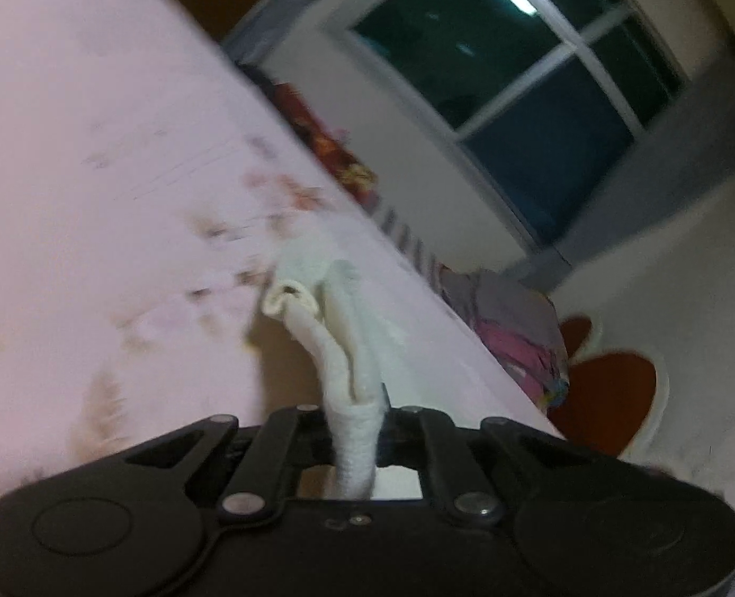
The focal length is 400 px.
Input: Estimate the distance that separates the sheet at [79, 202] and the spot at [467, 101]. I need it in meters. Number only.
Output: 1.967
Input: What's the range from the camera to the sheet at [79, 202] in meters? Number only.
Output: 0.178
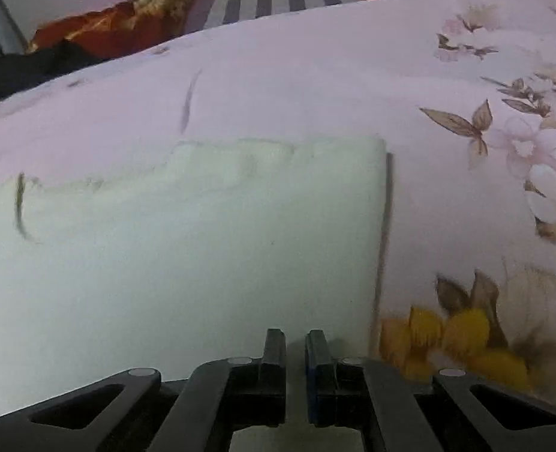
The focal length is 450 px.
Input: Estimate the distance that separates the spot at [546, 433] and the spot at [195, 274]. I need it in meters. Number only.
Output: 0.186
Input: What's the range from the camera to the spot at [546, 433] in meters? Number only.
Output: 0.059
